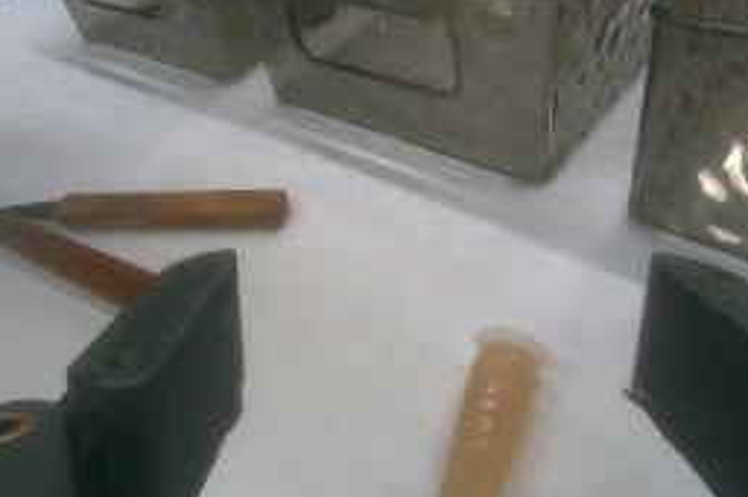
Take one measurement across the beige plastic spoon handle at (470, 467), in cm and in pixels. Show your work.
Physical size ≈ 1.4 cm
Endpoints: (449, 461), (503, 477)
Size in the image = √((503 − 449)² + (477 − 461)²) = 56 px
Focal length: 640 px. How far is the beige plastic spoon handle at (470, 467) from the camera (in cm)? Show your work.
Depth = focal length × physical size ÷ size in the image = 640 × 1.4 ÷ 56 = 16.0 cm
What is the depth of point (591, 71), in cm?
23.5
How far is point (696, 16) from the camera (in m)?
0.196
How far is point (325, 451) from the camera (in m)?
0.180
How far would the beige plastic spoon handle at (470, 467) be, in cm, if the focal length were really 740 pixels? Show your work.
Depth = focal length × physical size ÷ size in the image = 740 × 1.4 ÷ 56 = 18.5 cm
